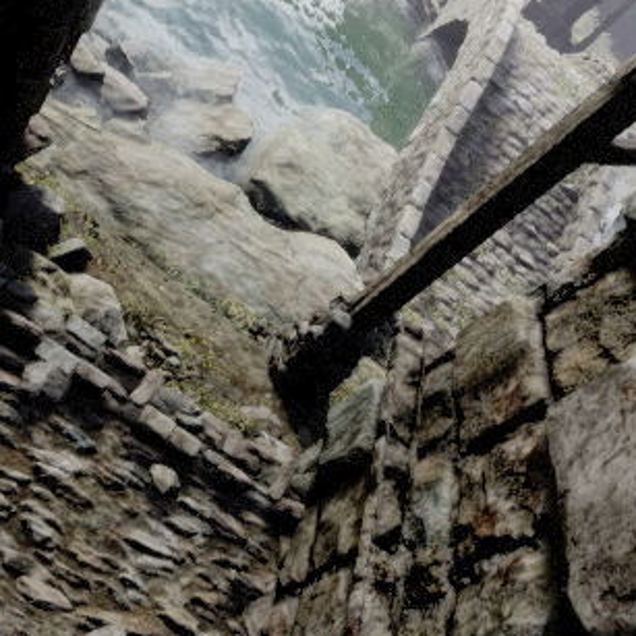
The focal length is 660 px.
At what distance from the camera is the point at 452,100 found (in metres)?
13.5

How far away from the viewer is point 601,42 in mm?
37153

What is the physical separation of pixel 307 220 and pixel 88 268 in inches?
201

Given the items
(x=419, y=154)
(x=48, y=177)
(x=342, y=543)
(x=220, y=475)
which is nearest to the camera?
(x=342, y=543)

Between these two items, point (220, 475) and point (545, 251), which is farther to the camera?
point (545, 251)

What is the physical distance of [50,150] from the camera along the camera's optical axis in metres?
7.73

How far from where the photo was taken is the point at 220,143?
10456 millimetres

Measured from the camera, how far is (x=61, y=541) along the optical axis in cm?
375

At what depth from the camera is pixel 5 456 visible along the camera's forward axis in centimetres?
378

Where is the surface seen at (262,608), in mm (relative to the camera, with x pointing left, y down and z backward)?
(334, 1709, -4189)

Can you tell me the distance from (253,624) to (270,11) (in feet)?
56.7

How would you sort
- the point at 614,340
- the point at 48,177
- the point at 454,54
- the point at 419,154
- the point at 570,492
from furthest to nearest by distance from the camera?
the point at 454,54, the point at 419,154, the point at 48,177, the point at 614,340, the point at 570,492

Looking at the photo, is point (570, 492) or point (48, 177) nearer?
point (570, 492)

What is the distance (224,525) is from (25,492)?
3.89 feet

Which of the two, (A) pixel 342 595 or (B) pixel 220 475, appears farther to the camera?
(B) pixel 220 475

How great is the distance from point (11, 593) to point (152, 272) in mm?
4188

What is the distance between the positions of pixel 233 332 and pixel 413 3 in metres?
19.1

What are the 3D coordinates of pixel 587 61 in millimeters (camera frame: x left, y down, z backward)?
(-8019, -7708, -18897)

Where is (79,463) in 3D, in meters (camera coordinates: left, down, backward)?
(1.38, 0.82, -3.99)

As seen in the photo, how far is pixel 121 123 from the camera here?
9.43 metres

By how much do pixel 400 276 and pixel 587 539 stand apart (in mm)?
3948

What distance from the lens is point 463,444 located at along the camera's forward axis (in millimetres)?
3482

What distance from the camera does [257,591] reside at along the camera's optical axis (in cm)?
421
